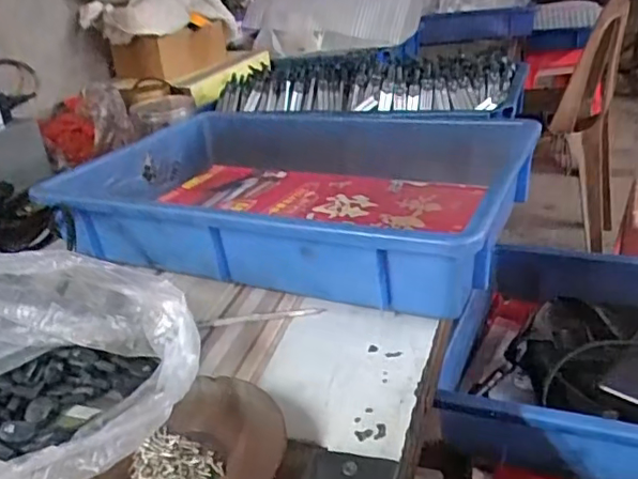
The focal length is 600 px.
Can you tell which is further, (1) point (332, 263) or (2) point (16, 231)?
(2) point (16, 231)

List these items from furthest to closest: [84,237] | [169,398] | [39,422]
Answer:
[84,237], [39,422], [169,398]

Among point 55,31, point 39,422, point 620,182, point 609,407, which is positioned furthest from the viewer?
point 620,182

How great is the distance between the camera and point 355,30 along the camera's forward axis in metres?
1.546

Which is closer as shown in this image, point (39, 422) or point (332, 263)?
point (39, 422)

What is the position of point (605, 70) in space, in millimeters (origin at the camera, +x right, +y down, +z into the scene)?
(801, -475, 1677)

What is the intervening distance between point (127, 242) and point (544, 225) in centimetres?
181.3

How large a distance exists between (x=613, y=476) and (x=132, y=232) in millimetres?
460

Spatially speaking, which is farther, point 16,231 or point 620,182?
point 620,182

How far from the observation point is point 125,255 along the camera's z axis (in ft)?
1.864

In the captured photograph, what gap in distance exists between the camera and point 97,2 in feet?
2.962

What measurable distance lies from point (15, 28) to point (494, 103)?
2.139ft

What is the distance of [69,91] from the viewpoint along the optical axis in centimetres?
92.4

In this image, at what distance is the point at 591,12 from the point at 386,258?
7.674 feet

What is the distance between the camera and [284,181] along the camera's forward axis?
734 mm

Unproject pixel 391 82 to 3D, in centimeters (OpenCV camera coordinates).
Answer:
(9.4, -20.3, 77.6)

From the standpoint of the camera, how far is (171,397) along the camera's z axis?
0.336m

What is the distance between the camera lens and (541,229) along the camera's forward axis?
2036 mm

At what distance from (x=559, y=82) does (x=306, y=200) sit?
1987mm

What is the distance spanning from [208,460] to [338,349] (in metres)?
0.133

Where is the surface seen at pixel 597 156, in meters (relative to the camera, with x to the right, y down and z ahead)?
(0.802, -0.239, 1.724)

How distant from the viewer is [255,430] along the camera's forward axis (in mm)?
343

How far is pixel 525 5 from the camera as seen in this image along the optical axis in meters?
1.661
